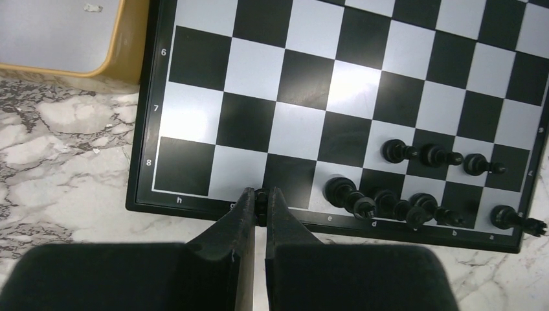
Tell me the distance from the viewpoint to the spot at <250, 135>. Tell me briefly.
Maybe 6.7 inches.
Camera distance of the spot at <127, 237>? Tell me briefly.
Looks like 7.1 inches.
distance from camera to the spot at <468, 281>? Tell me briefly.
Around 8.9 inches.
Where along the depth axis is the spot at <122, 235>, counting from the camera? Tell me briefly.
That's 7.1 inches.
What's the distance from my viewpoint to the spot at <262, 41>? Tell me briefly.
About 6.5 inches from the camera.
what is distance of the spot at <129, 35> to the camera
Tell me briefly.
5.3 inches, roughly.
Could you estimate how far the spot at <465, 238> is from the camera? Tell me briefly.
I'd estimate 7.9 inches.
